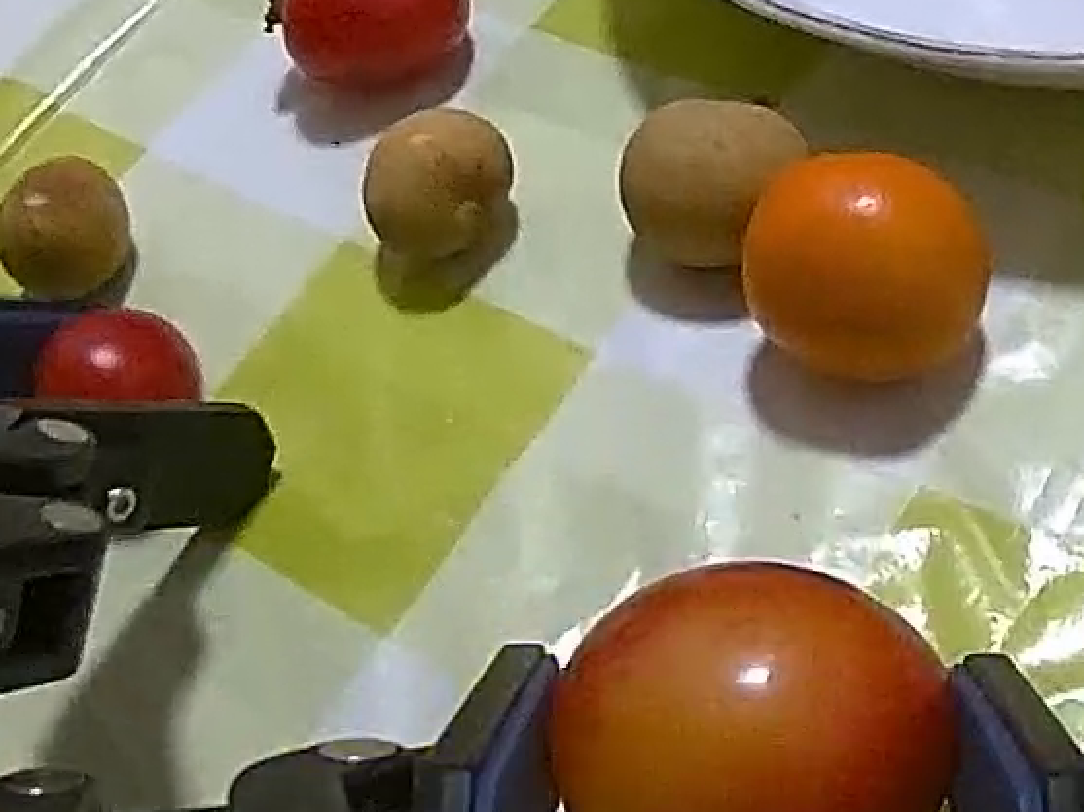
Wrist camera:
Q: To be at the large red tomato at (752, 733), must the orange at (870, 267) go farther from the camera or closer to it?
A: closer
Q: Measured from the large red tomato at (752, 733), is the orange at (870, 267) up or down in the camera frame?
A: up
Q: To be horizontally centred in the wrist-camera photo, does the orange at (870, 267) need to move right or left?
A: left
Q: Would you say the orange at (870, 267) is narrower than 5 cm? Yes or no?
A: yes
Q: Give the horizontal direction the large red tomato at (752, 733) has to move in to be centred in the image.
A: left
